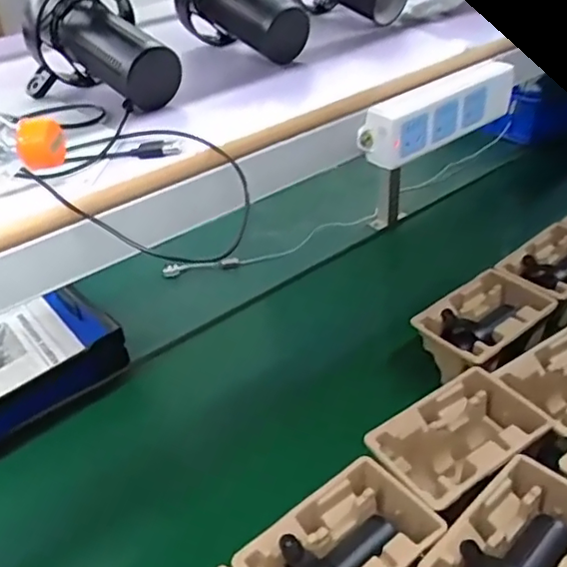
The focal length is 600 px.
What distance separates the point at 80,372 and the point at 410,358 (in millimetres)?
626

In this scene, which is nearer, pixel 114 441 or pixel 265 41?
pixel 265 41

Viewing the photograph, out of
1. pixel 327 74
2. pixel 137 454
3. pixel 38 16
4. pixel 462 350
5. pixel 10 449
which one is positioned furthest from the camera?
pixel 137 454

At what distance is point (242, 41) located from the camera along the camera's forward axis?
1.922 feet

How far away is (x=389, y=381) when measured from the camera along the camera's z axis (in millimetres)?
1193

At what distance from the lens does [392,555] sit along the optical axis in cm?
67.8

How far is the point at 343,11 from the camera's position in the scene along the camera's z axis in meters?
0.663

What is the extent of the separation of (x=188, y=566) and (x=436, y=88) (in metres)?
1.076

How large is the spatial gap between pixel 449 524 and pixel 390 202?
2.806ft

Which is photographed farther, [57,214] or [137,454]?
[137,454]

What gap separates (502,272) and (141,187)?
2.671 feet

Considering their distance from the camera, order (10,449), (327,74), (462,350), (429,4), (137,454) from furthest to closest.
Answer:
1. (137,454)
2. (10,449)
3. (462,350)
4. (429,4)
5. (327,74)

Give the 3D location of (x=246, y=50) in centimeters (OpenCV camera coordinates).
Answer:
(-3.7, -22.9, 58.9)

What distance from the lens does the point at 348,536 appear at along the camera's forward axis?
0.730 metres

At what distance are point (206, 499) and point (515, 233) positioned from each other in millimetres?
959

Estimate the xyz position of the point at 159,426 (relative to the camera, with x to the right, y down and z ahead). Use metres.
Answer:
(-0.250, 0.288, 1.203)

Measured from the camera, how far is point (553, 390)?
34.74 inches

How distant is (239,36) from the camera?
23.09 inches

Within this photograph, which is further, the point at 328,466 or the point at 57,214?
the point at 328,466

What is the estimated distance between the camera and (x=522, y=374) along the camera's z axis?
2.868ft

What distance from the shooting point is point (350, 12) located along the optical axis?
2.110ft

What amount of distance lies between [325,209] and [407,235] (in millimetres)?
223

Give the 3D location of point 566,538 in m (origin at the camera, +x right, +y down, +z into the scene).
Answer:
(0.331, 0.299, 0.701)
